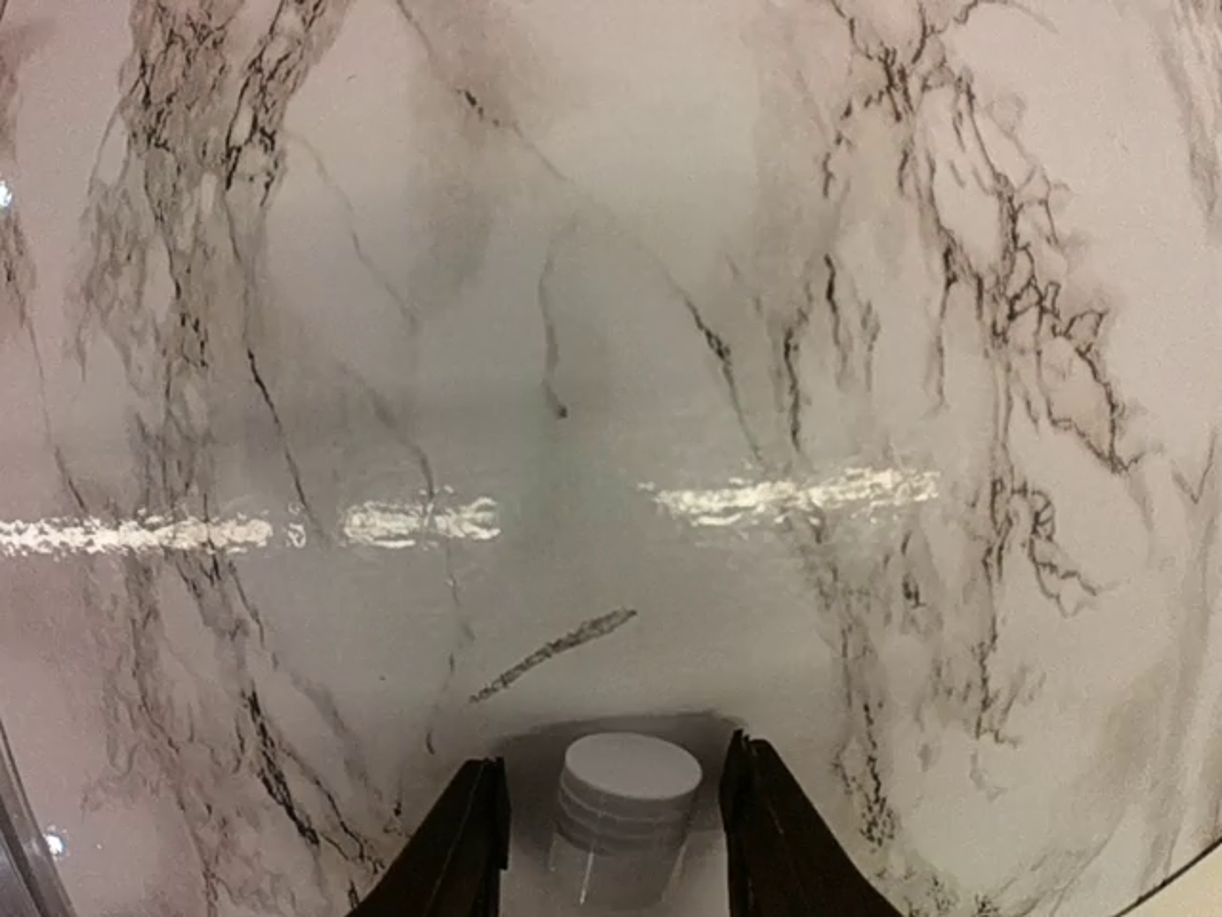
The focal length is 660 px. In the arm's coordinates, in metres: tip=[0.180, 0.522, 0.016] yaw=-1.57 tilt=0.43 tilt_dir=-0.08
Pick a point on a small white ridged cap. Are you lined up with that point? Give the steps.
Small white ridged cap: at (631, 793)
Going straight down, the gripper lands at: (603, 788)
Offset right in the picture ≈ 0.004 m
Offset up in the picture ≈ 0.005 m
Picture right, in the arm's axes = (cos(yaw), sin(yaw)) = (cos(-1.57), sin(-1.57)) = (0.001, -1.000)
Picture up, in the arm's axes = (-sin(yaw), cos(yaw)) = (1.000, 0.001)
Move = offset right * picture right + offset up * picture up = 0.004 * (0.001, -1.000) + 0.005 * (1.000, 0.001) = (0.005, -0.004) m
Goal = tip + move = (0.180, 0.522) + (0.005, -0.004) = (0.185, 0.518) m
Length of the move = sqrt(0.005^2 + (-0.004)^2) = 0.006 m
Lined up (within 0.02 m)? 0.006 < 0.02, so yes
